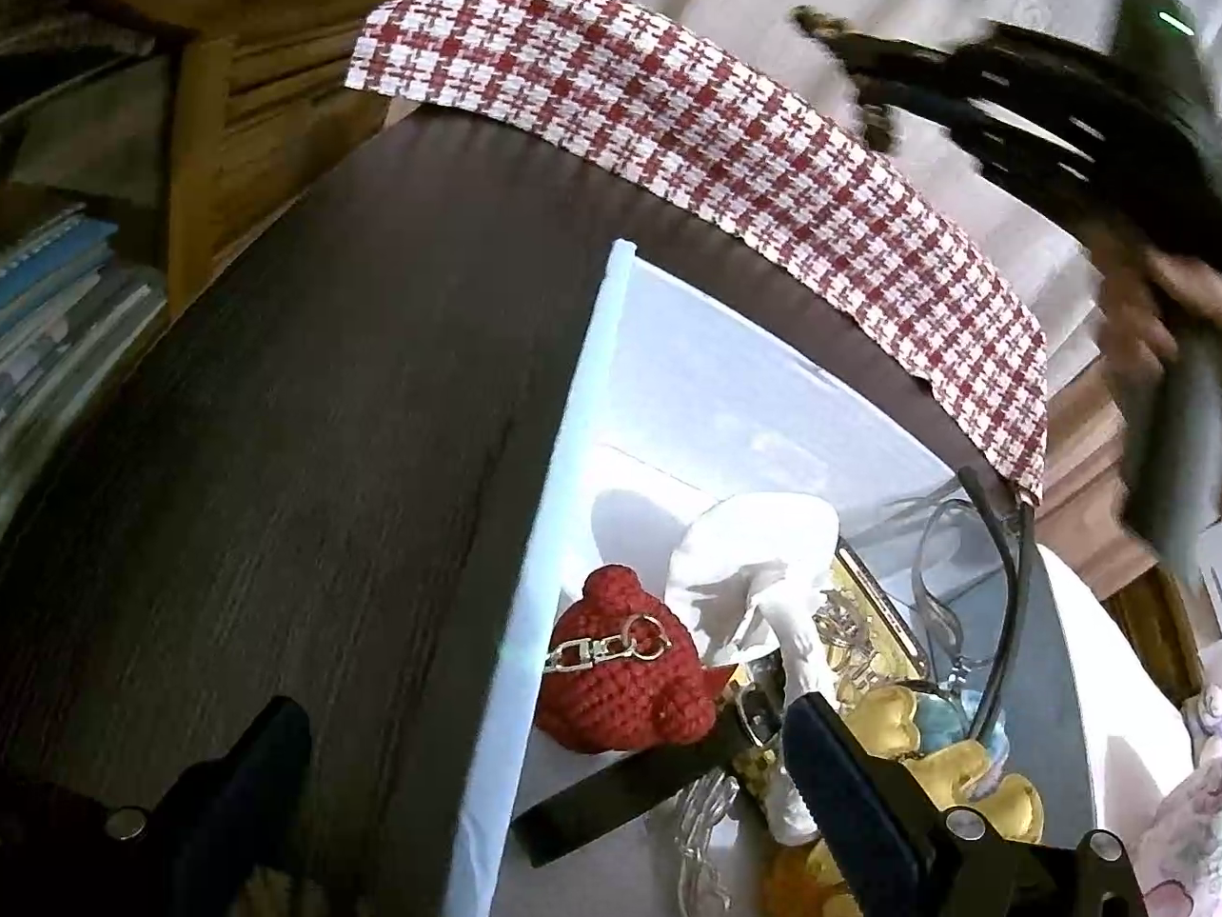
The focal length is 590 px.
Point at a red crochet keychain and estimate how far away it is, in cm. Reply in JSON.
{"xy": [620, 667], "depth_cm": 10.5}
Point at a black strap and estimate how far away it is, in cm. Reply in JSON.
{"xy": [620, 800], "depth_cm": 11.1}
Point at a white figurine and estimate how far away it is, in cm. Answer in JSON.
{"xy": [763, 571], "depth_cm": 13.6}
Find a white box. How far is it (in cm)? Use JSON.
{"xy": [535, 619], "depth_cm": 7.8}
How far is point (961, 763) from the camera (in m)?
0.113
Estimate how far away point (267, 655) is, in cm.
12.1
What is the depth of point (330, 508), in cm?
14.6
